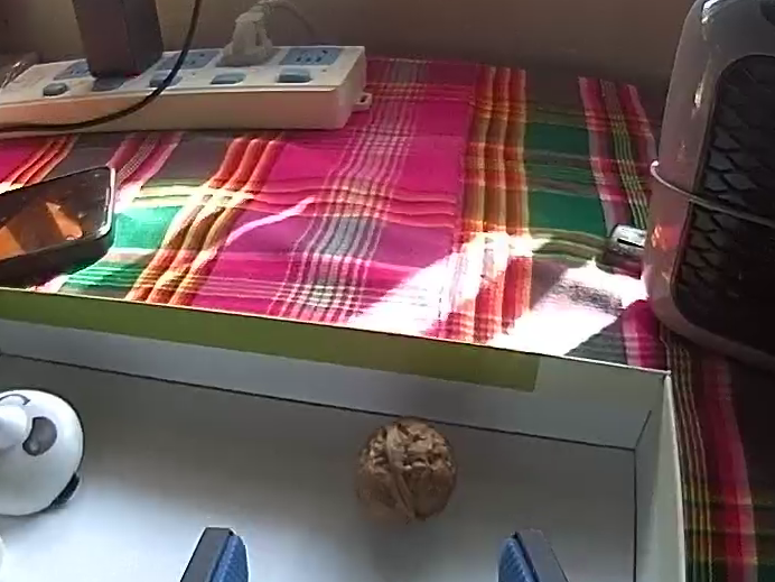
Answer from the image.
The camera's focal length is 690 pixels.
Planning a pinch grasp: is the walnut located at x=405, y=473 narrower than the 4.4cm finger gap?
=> yes
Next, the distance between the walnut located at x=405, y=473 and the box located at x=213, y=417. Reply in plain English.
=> The actual distance between the walnut located at x=405, y=473 and the box located at x=213, y=417 is close to 7.5cm.
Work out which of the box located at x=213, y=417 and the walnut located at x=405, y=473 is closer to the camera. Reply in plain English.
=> Weighing the box located at x=213, y=417 against the walnut located at x=405, y=473 for camera distance, the nearer is the walnut.
